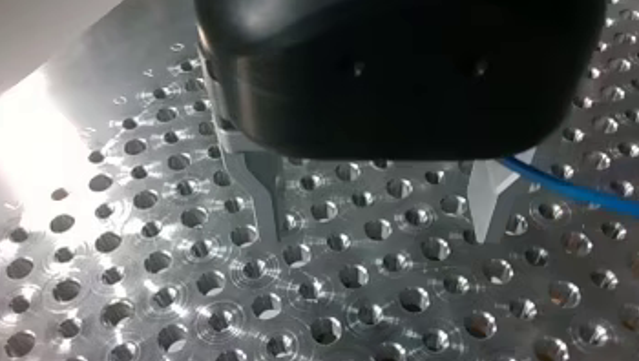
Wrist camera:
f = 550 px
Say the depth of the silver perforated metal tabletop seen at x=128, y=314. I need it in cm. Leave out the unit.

17.0

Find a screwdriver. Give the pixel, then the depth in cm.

not in view

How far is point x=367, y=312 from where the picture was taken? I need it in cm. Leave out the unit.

16.5

